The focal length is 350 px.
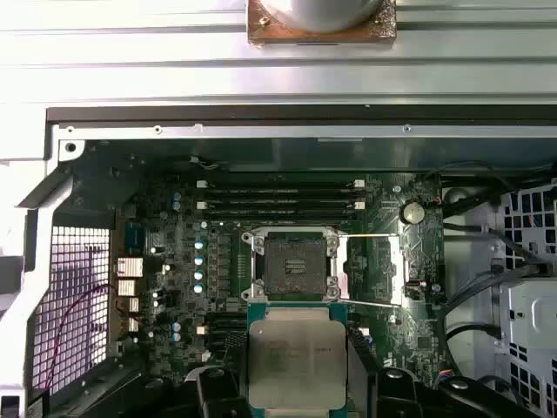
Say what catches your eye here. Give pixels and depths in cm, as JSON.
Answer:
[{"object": "cpu cover", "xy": [375, 268], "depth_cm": 33.0}, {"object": "green motherboard", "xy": [174, 260], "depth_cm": 33.4}]

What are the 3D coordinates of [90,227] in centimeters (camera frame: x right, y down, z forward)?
(-14.7, 1.2, 27.1)

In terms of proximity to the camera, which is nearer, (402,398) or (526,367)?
(402,398)

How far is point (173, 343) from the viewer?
329 mm

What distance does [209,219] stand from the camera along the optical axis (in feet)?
1.091

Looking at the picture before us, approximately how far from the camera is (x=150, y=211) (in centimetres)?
33.8

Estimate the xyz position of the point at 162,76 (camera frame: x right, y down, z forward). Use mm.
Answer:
(-122, -145, 366)

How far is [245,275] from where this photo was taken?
0.332 m

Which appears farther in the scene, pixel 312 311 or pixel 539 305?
pixel 539 305

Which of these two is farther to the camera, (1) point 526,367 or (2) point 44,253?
(1) point 526,367

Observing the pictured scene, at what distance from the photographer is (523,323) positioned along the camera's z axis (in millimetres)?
245

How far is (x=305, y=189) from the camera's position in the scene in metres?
0.335

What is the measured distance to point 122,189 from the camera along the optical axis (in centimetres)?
27.4

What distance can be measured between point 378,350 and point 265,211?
0.556 ft

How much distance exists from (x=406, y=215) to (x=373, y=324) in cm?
10.8

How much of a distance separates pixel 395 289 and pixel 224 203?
18.3 centimetres

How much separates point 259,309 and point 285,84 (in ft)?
0.898

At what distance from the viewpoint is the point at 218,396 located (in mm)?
96
